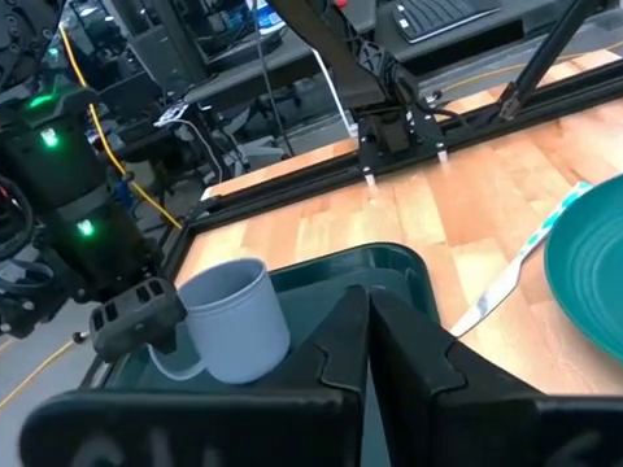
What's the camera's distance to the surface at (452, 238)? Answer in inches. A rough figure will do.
The surface at (452, 238) sits about 18 in away.

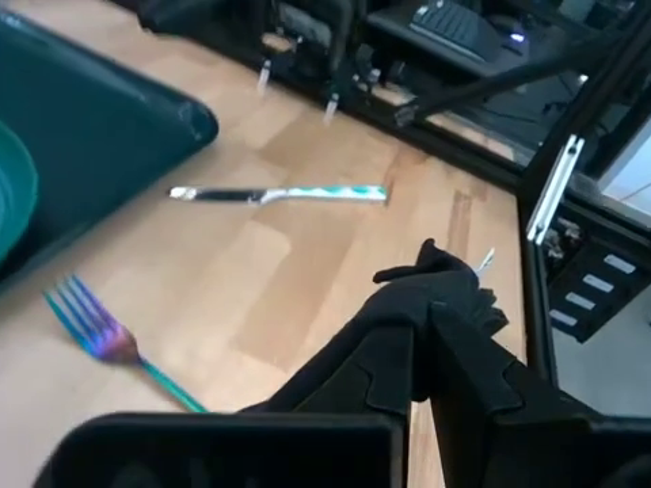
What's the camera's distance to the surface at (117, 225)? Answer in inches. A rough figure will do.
The surface at (117, 225) sits about 14 in away.

